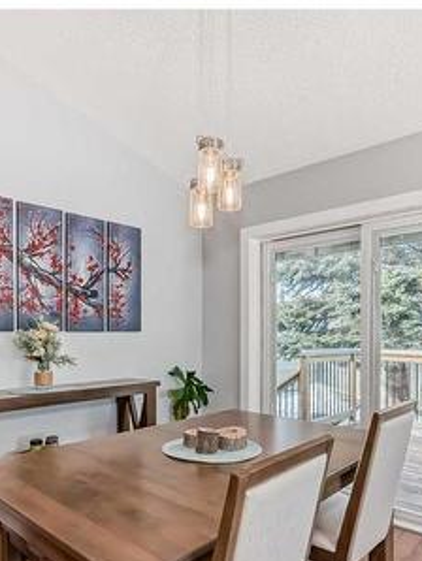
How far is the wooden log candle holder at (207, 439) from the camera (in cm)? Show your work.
Edge pixels: (207, 427), (207, 454)
Real span ~ 8.9 cm
Span in pixels = 454 - 427 = 27 px
Focal length ~ 430 px
Depth = focal length * real span / span in pixels = 430 * 8.9 / 27 = 141.7 cm
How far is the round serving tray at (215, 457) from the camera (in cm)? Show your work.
Edge pixels: (161, 450), (262, 452)
Real span ~ 33.7 cm
Span in pixels = sqrt((262 - 161)**2 + (452 - 450)**2) = 101 px
Depth = focal length * real span / span in pixels = 430 * 33.7 / 101 = 143.5 cm
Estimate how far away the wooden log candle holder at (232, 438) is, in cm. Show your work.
Edge pixels: (219, 438), (247, 438)
Real span ~ 9.8 cm
Span in pixels = 247 - 219 = 28 px
Depth = focal length * real span / span in pixels = 430 * 9.8 / 28 = 150.5 cm
